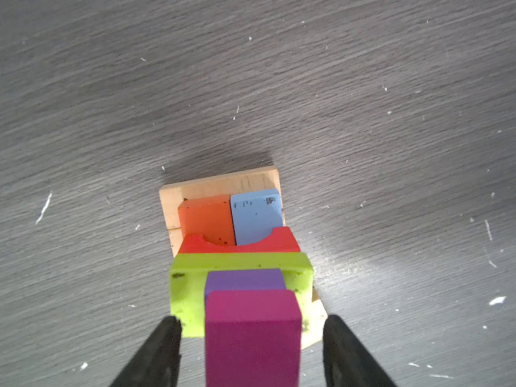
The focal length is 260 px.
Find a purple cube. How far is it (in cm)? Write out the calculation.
Position in the image: (244, 281)
Edge pixels: (205, 288), (282, 274)
Size in the image = √((282 − 205)² + (288 − 274)²) = 78 px
Physical size ≈ 3.0 cm
Distance = focal length × physical size / size in the image = 260 × 3.0 / 78 = 10.0 cm
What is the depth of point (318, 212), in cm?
18.3
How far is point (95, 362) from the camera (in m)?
0.197
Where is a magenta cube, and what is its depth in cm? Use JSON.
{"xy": [252, 344], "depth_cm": 8.0}
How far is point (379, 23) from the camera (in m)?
0.162
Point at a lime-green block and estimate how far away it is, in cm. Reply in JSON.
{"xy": [189, 300], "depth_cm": 10.9}
